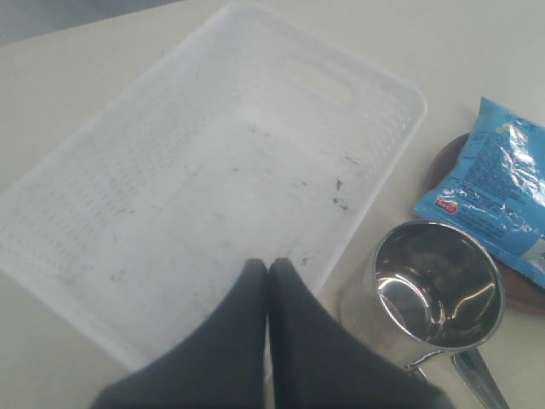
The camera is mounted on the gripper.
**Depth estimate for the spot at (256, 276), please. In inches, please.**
Approximately 4.1 inches.

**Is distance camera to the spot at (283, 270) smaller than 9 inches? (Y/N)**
Y

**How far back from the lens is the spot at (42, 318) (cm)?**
Around 26.3 centimeters.

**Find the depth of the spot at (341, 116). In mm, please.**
The depth is 305 millimeters.

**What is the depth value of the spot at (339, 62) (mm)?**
I'd estimate 275 millimeters.

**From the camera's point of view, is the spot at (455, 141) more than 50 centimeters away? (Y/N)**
N

